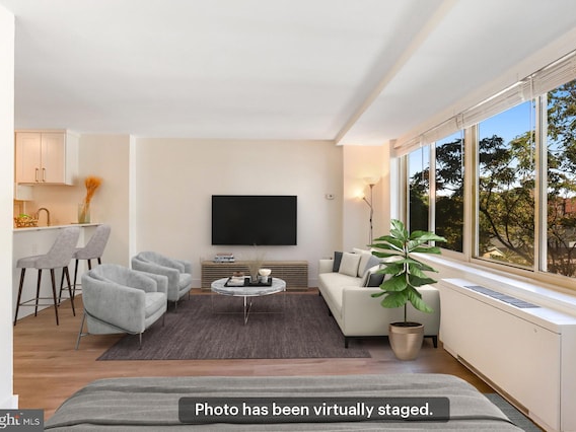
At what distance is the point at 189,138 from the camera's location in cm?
759

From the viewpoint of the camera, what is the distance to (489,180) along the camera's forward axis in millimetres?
4162

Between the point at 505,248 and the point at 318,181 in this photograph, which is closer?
the point at 505,248

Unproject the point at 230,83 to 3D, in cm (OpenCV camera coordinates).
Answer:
(-57, -133, 436)

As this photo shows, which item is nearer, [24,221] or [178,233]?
[24,221]

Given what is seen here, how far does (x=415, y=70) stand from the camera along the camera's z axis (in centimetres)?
351

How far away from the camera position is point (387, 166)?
7.00 m

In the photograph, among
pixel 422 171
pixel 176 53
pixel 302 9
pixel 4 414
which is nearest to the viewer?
pixel 4 414

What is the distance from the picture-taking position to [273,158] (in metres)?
7.63

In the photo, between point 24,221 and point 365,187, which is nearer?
point 24,221

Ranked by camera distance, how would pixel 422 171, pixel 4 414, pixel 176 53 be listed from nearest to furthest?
1. pixel 4 414
2. pixel 176 53
3. pixel 422 171

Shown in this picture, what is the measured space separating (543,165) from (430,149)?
253 cm

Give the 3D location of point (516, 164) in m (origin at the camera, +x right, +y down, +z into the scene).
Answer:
(1.97, -0.44, 3.70)

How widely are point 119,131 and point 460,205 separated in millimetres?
5325

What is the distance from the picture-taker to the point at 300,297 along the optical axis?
22.0ft

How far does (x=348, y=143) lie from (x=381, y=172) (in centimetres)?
79

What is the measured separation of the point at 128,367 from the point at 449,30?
356 centimetres

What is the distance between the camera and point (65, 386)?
3326 millimetres

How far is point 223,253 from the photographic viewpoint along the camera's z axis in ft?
25.0

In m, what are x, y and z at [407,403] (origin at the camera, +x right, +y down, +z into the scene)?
(0.43, 0.68, 1.57)

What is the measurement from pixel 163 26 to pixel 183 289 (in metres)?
3.77

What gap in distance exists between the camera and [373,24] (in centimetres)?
300

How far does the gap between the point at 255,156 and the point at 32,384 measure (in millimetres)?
5051
